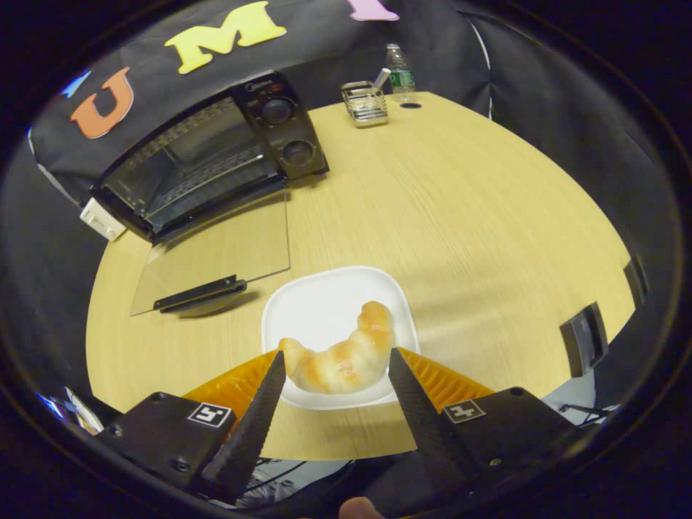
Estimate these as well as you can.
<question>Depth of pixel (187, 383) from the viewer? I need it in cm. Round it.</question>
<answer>Roughly 19 centimetres.</answer>
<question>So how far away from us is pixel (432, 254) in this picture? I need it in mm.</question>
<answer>Roughly 216 millimetres.</answer>
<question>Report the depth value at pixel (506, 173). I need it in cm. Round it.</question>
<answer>Roughly 25 centimetres.</answer>
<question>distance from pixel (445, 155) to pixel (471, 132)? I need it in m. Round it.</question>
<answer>Roughly 0.13 metres.</answer>
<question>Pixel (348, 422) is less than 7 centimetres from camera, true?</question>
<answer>No.</answer>
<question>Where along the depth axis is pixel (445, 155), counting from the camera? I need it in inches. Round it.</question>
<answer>Roughly 12 inches.</answer>
